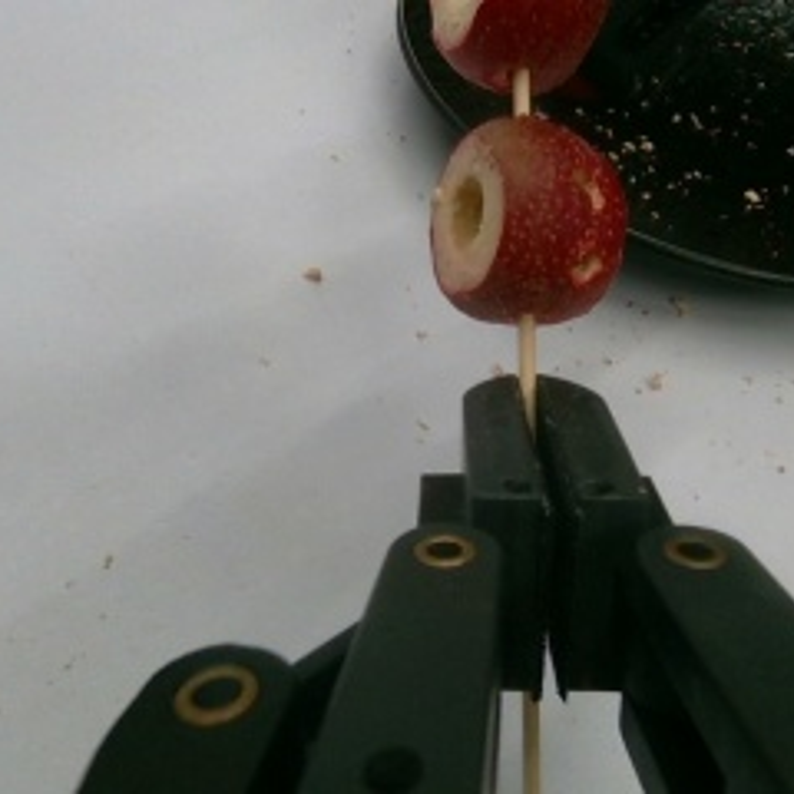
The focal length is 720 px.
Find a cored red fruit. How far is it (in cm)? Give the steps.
Location: (527, 233)
Opposite edges: (529, 117), (529, 312)
Apparent span = 312 - 117 = 195 px
Actual span ~ 2.5 cm
Distance from the camera = focal length * actual span / apparent span = 720 * 2.5 / 195 = 9.2 cm
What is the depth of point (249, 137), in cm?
21.0
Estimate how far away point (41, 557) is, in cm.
13.5
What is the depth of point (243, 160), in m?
0.204
